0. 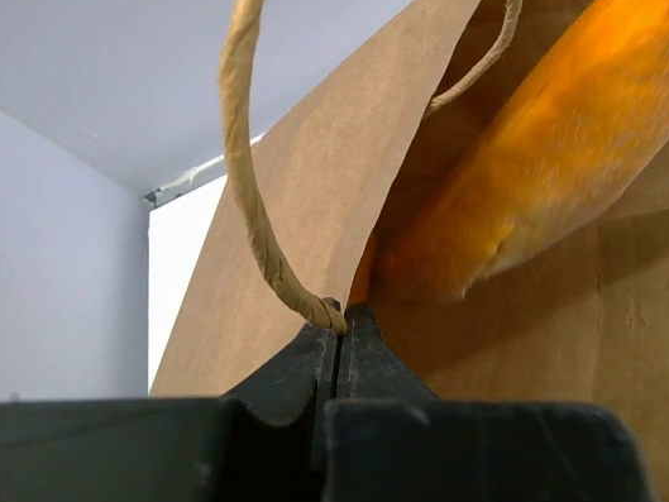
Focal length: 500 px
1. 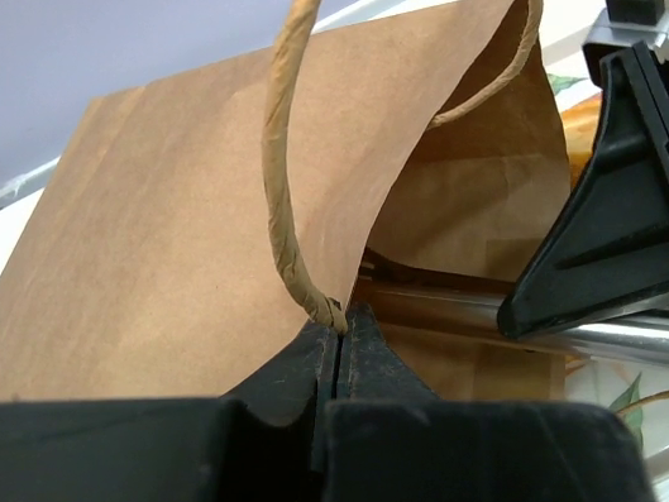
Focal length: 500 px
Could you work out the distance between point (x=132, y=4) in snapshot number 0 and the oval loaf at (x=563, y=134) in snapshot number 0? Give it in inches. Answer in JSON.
{"result_in": 16.7}
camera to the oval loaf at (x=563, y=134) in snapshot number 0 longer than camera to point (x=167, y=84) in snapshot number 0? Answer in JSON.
{"result": false}
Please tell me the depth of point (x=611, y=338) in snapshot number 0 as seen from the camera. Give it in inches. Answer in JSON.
{"result_in": 9.4}
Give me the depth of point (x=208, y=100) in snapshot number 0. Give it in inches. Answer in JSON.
{"result_in": 21.7}
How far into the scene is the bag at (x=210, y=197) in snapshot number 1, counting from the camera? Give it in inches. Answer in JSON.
{"result_in": 8.3}
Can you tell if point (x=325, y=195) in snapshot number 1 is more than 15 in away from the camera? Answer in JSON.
{"result": false}
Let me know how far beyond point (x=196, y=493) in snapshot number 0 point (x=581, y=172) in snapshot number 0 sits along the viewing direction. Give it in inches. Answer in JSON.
{"result_in": 5.1}
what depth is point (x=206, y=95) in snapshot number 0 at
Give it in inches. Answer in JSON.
{"result_in": 21.5}
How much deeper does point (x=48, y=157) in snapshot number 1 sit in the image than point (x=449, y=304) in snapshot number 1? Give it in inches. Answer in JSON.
{"result_in": 12.1}
